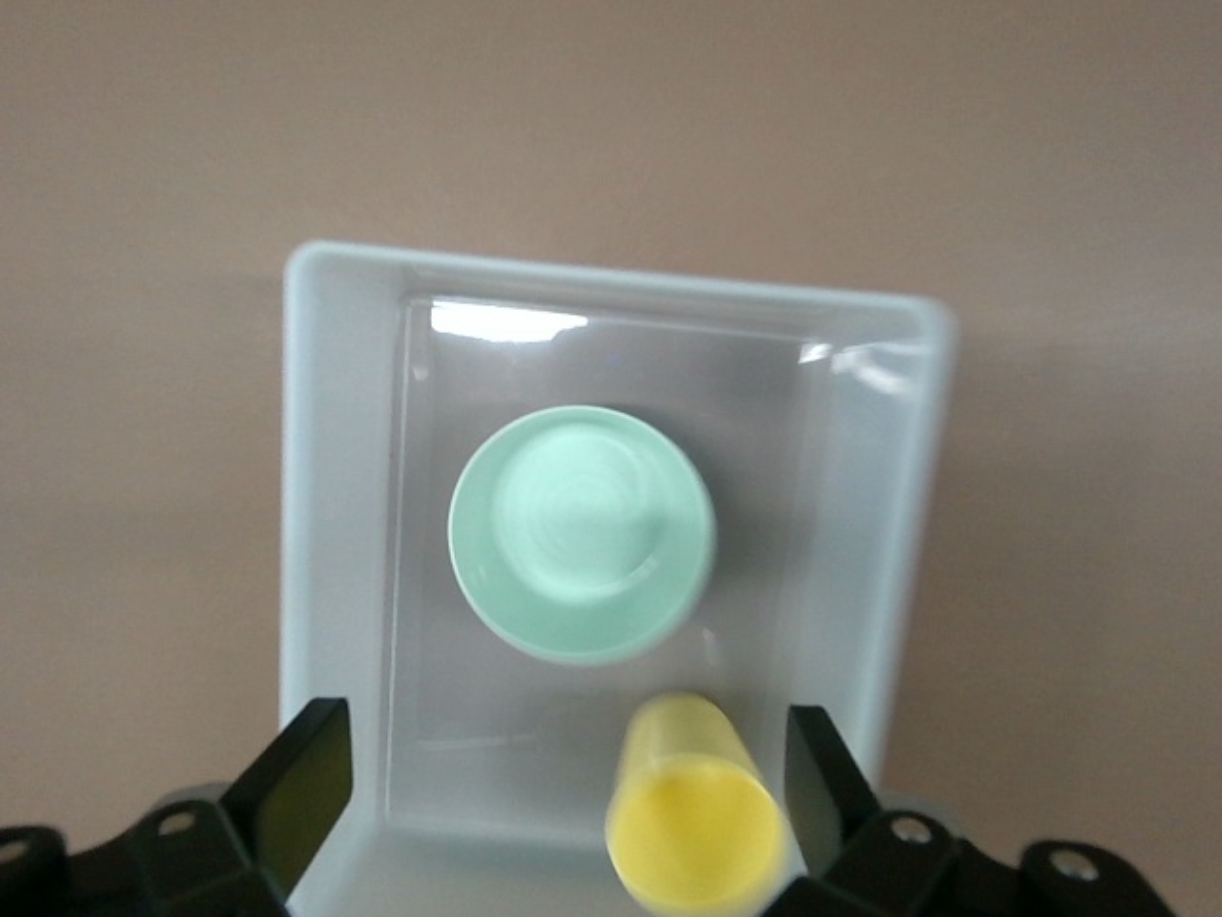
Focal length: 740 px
[request] Planning a pinch grasp: is the bowl seen at <581, 532> narrower than the 29 centimeters finger gap?
[reply] Yes
[request] How far would I have to move to get from the cup seen at <690, 818> to the bowl seen at <581, 532> in a straight line in cm?
[reply] Around 14.9 centimeters
